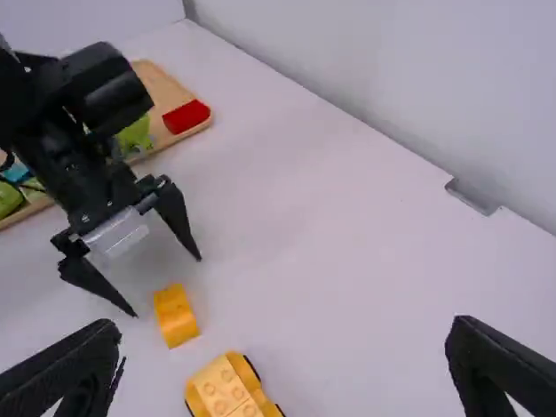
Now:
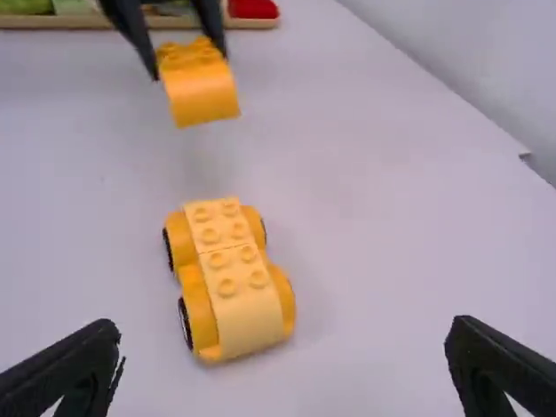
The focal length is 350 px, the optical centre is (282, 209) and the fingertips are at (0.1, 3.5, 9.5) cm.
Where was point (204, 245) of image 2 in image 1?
[217, 415]
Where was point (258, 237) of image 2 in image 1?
[251, 386]
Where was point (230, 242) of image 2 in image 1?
[234, 404]
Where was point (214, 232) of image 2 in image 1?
[221, 402]
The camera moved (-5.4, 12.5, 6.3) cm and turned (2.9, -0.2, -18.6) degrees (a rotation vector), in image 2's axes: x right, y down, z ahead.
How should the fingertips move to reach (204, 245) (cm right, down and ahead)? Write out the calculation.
In image 1: (217, 415)
Lens distortion: small
With the camera's turn undone = (217, 415) rotated by (-2.9, 0.2, 18.6) degrees = (149, 406)
Disparity in y = 406 - 245 = 161 px
Pixels from centre = 406 - 209 = 197 px
Depth = (focal length * move down - pixels from centre * move ahead) / disparity = (350 * 12.5 - 197 * 6.3) / 161 = (4375 - 1241.1) / 161 = 3133.9 / 161 = 19.5 cm
Right of the camera = (x - centre x) * depth / focal length = (204 - 282) * 19.5 / 350 = -4.3 cm
Down from the camera = (y - centre y) * depth / focal length = (245 - 209) * 19.5 / 350 = 2.0 cm
From the fingertips = (right, down, depth) - fingertips = (-4.3, 2.0, 19.5) - (0.1, 3.5, 9.5) = (-4.4, -1.5, 10.0) cm
Between the fingers? no
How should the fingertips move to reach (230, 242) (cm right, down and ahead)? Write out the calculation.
In image 1: (234, 404)
Lens distortion: small
With the camera's turn undone = (234, 404) rotated by (-2.9, 0.2, 18.6) degrees = (170, 401)
Disparity in y = 401 - 242 = 159 px
Pixels from centre = 401 - 209 = 192 px
Depth = (focal length * move down - pixels from centre * move ahead) / disparity = (350 * 12.5 - 192 * 6.3) / 159 = (4375 - 1209.6) / 159 = 3165.4 / 159 = 19.9 cm
Right of the camera = (x - centre x) * depth / focal length = (230 - 282) * 19.9 / 350 = -3.0 cm
Down from the camera = (y - centre y) * depth / focal length = (242 - 209) * 19.9 / 350 = 1.9 cm
From the fingertips = (right, down, depth) - fingertips = (-3.0, 1.9, 19.9) - (0.1, 3.5, 9.5) = (-3.1, -1.6, 10.4) cm
Between the fingers? no
